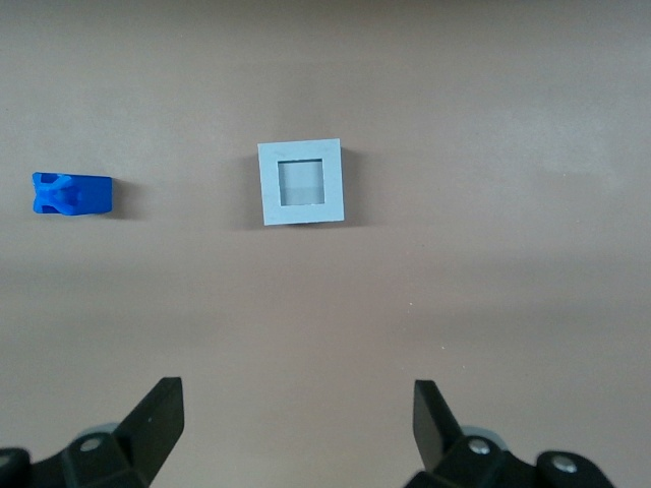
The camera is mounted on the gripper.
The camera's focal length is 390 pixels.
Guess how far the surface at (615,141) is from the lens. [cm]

approximately 50.8 cm

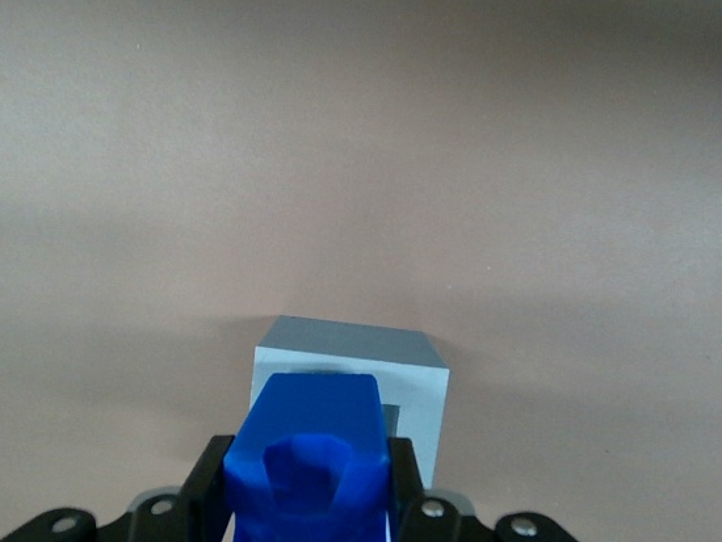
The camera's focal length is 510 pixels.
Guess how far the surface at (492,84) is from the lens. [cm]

approximately 29.8 cm

